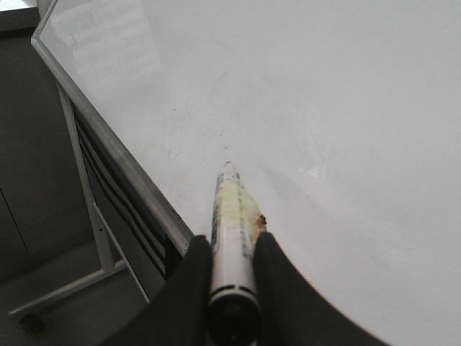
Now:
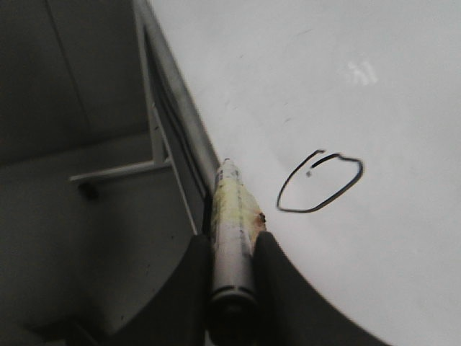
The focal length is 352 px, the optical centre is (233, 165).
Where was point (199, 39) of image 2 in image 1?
[133, 109]
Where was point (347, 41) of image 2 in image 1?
[257, 72]
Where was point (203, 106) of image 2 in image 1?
[147, 163]
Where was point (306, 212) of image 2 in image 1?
hidden
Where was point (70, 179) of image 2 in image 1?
[9, 313]
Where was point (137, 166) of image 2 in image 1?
[85, 280]
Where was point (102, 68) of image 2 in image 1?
[35, 183]
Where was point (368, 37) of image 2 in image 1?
[272, 65]
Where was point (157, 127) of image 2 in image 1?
[102, 229]
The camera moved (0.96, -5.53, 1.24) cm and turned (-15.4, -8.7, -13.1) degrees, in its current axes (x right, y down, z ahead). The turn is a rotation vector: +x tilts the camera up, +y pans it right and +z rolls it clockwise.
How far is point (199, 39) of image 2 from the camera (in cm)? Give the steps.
Match in image 1: (133, 109)
Lens distortion: small
Corrected for the turn = (133, 109) rotated by (15.4, 8.7, 13.1) degrees = (210, -8)
Shift in y = -8 - 39 = -47 px
Pixels from centre = -8 - 165 = -173 px
Depth = (focal length * move down - pixels from centre * move ahead) / shift = (352 * (-5.53) - (-173) * 1.24) / (-47) = (-1946.56 - (-214.52)) / (-47) = -1732.04 / (-47) = 36.9 cm
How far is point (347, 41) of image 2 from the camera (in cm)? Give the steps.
Match in image 1: (257, 72)
Lens distortion: small
Corrected for the turn = (257, 72) rotated by (15.4, 8.7, 13.1) degrees = (353, -28)
Shift in y = -28 - 41 = -69 px
Pixels from centre = -28 - 165 = -193 px
Depth = (focal length * move down - pixels from centre * move ahead) / shift = (352 * (-5.53) - (-193) * 1.24) / (-69) = (-1946.56 - (-239.32)) / (-69) = -1707.24 / (-69) = 24.7 cm
